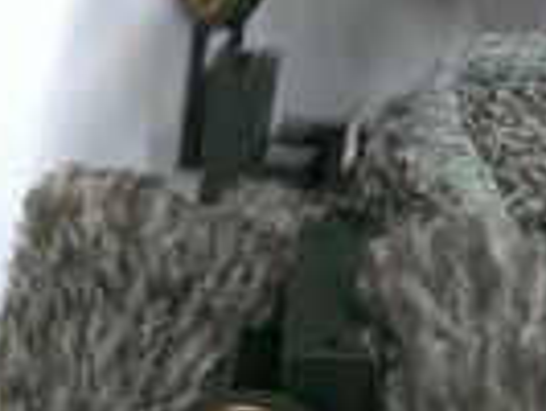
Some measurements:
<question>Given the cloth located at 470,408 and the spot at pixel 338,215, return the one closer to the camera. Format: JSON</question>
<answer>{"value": "cloth located at 470,408"}</answer>
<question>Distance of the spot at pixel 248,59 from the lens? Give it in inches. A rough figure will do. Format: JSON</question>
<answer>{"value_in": 6}</answer>
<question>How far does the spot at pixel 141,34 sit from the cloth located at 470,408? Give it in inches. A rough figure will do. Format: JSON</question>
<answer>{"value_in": 6}</answer>
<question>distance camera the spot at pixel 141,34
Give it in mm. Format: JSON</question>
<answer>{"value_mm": 195}</answer>
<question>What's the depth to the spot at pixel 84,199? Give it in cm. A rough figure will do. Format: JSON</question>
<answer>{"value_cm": 9}</answer>
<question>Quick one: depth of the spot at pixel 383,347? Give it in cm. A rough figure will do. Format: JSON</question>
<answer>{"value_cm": 7}</answer>
